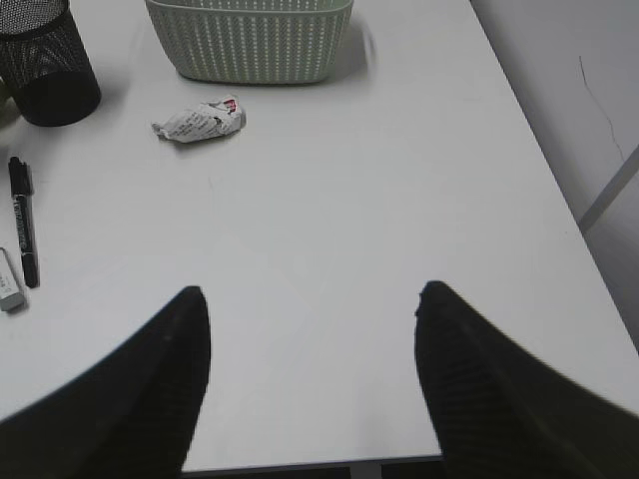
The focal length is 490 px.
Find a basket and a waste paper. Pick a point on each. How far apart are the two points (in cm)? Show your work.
Basket: at (249, 41), depth: about 46.4 cm
Waste paper: at (201, 123), depth: about 44.6 cm
Difference across the image: about 9.1 cm
Depth difference = 46.4 - 44.6 = 1.8 cm
Straight-line distance = sqrt(difference across the image^2 + depth difference^2) = sqrt(9.1^2 + 1.8^2) = 9.3 cm
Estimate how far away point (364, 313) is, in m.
0.359
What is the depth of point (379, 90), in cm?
51.7
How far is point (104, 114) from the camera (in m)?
0.478
